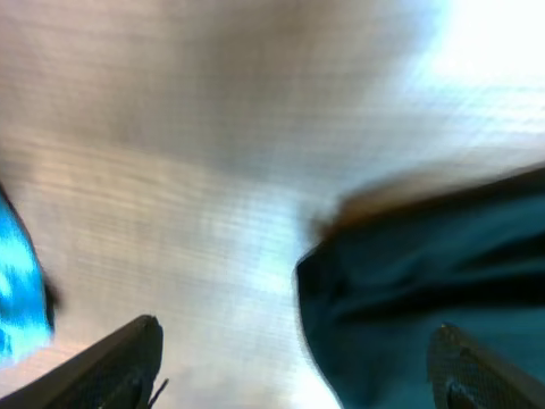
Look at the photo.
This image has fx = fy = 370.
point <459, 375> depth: 3.0 in
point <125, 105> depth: 6.8 in
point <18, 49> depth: 6.8 in
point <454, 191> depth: 6.2 in
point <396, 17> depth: 5.2 in
